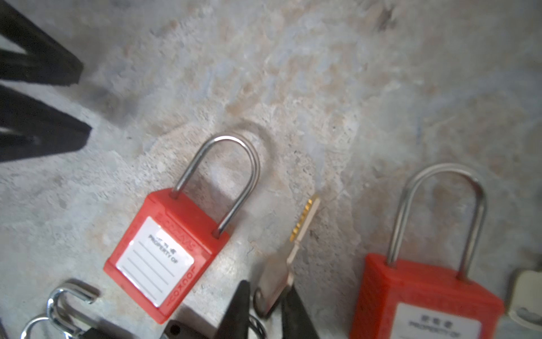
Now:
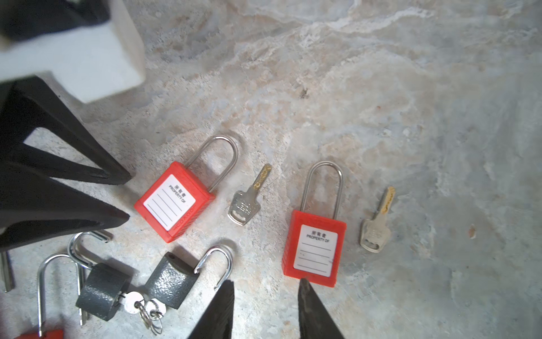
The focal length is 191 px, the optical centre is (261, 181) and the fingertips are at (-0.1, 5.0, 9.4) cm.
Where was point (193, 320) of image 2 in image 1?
out of view
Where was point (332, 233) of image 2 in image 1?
[468, 320]
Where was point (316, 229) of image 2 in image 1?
[429, 312]
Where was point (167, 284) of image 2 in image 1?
out of view
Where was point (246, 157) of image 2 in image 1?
[274, 165]
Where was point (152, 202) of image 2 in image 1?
[128, 263]
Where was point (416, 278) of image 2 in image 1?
out of view
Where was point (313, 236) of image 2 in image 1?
[424, 325]
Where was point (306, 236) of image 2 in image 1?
[409, 325]
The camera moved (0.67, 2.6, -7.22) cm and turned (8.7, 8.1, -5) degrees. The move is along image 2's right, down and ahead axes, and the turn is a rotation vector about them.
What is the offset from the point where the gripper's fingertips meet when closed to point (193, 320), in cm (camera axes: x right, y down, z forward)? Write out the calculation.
In image 1: out of view, so can't triangulate
Estimated depth ≈ 15.9 cm
Right of the camera ≈ -5.7 cm
Down from the camera ≈ 10.7 cm
From the fingertips = (right, down, depth) - fingertips = (-5.7, 10.7, 15.9) - (-0.1, 5.0, 9.4) = (-5.6, 5.7, 6.5) cm
Between the fingers? no
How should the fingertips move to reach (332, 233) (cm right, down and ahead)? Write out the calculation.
In image 1: (468, 320)
Lens distortion: small
With the camera's turn undone = (468, 320) rotated by (-8.7, -8.1, 5) degrees = (425, 364)
Shift in y = 364 - 233 = 131 px
Pixels from centre = 364 - 181 = 183 px
Depth = (focal length × move down - pixels from centre × move ahead) / shift = (191 × 2.6 - 183 × (-7.22)) / 131 = (496.6 - (-1321.26)) / 131 = 1817.86 / 131 = 13.9 cm
Right of the camera ≈ 5.2 cm
Down from the camera ≈ 3.5 cm
From the fingertips = (right, down, depth) - fingertips = (5.2, 3.5, 13.9) - (-0.1, 5.0, 9.4) = (5.3, -1.5, 4.5) cm
Between the fingers? no
